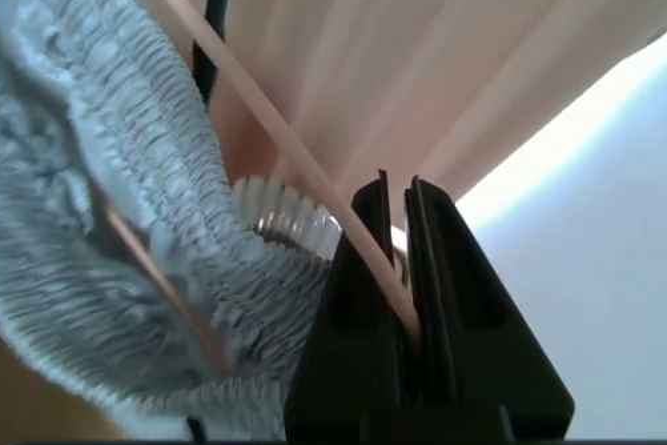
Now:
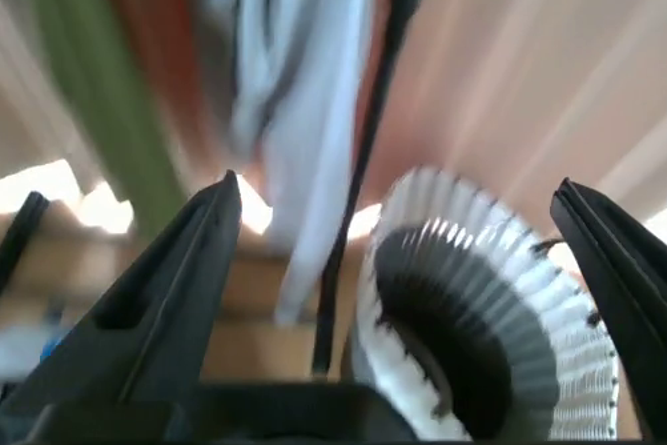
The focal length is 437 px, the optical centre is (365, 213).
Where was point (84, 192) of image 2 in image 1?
out of view
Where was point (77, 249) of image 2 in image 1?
out of view
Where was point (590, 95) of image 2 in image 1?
[399, 101]
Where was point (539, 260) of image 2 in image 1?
hidden
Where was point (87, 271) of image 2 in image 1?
out of view
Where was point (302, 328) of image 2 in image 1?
hidden
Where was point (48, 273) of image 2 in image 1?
out of view
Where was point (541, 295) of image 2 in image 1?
hidden
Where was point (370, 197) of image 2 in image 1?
hidden
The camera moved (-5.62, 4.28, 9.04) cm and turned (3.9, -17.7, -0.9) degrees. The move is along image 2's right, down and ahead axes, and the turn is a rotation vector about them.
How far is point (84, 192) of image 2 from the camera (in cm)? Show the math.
In image 1: out of view, so can't triangulate
Depth ≈ 108.1 cm
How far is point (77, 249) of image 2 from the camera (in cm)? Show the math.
In image 1: out of view, so can't triangulate
Depth ≈ 104.1 cm
